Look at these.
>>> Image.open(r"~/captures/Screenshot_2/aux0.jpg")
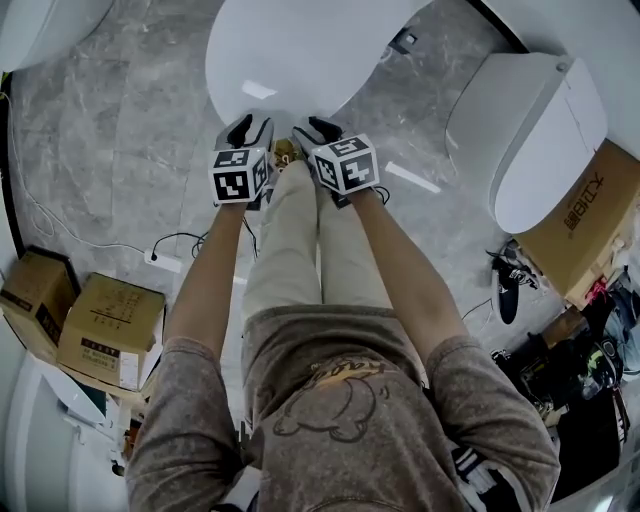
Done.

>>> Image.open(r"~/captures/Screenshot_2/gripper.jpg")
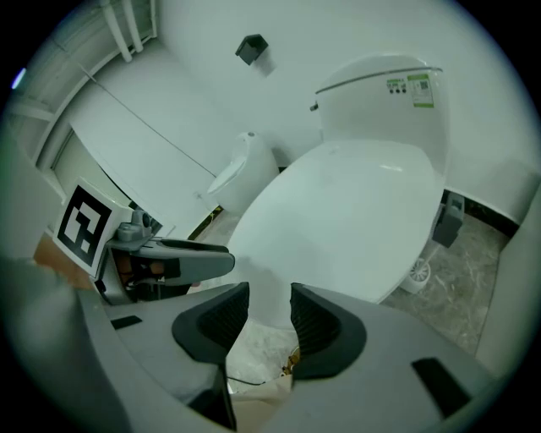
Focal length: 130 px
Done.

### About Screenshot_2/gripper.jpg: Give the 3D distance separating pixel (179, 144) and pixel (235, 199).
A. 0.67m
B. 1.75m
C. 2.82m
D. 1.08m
D

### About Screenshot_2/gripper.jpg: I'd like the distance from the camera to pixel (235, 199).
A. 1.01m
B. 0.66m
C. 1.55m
A

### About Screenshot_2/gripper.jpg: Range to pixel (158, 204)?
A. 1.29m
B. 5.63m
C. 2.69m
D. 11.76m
A

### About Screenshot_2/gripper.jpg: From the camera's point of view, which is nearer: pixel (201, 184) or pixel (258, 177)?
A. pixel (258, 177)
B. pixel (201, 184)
A

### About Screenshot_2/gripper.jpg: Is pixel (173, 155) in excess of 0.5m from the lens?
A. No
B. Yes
B

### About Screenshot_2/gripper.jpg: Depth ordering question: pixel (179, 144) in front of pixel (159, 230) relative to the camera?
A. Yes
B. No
A

